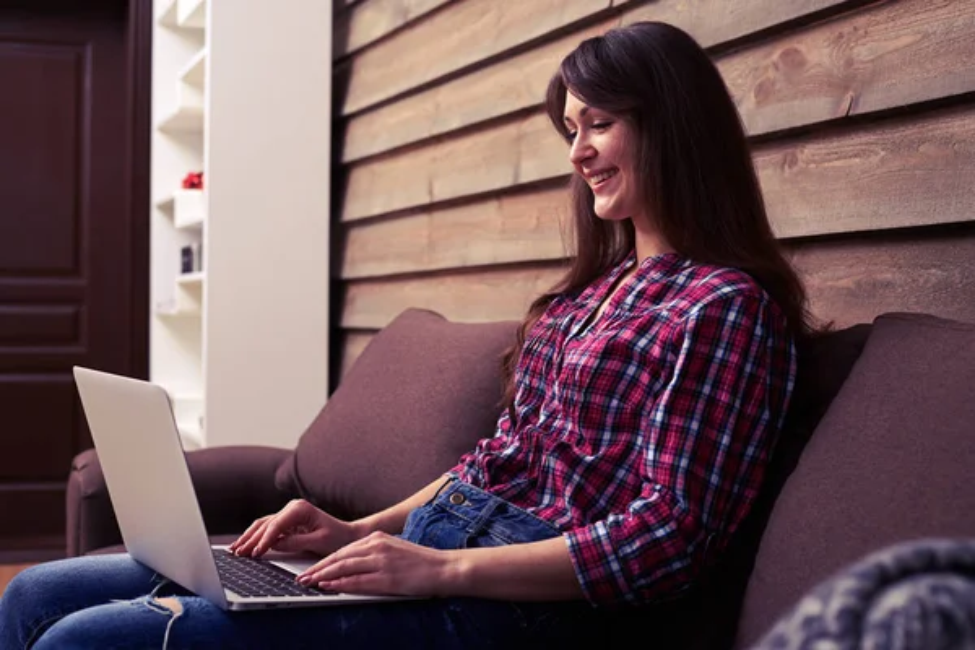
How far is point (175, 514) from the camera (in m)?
1.597
